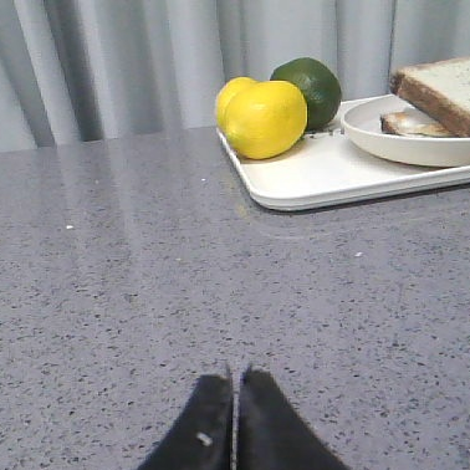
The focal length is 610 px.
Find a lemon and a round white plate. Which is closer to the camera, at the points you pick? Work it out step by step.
Lemon: at (267, 112), depth ~ 50.5 cm
Round white plate: at (455, 154), depth ~ 42.6 cm
Comparison: 42.6 < 50.5
Answer: round white plate
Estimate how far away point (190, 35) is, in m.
0.658
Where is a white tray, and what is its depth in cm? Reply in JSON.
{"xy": [325, 170], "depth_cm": 49.0}
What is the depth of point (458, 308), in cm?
27.9
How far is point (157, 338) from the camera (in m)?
0.287
